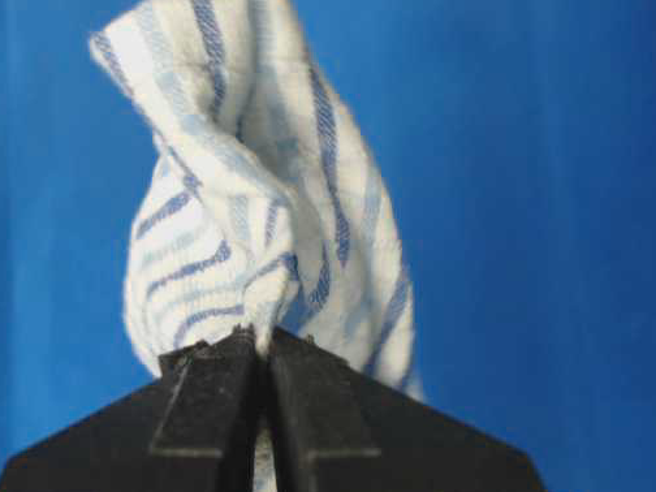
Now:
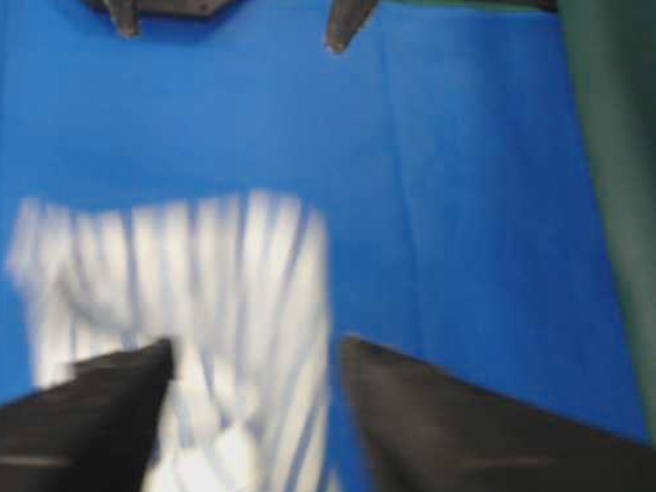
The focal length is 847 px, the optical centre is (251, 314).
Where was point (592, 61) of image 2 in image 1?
out of view
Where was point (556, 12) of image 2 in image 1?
out of view
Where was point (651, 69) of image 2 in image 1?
out of view
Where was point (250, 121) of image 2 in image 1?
out of view
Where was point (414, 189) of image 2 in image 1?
out of view
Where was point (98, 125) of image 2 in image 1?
out of view
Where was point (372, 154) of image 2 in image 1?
out of view
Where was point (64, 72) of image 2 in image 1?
out of view
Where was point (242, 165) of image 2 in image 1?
out of view
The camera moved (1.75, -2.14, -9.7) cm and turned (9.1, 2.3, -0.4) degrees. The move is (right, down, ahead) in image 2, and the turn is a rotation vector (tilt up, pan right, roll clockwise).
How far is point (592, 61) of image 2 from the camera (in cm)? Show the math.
In image 1: out of view, so can't triangulate
Depth ≈ 58.7 cm
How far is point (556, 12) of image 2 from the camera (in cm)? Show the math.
In image 1: out of view, so can't triangulate
Depth ≈ 62.4 cm
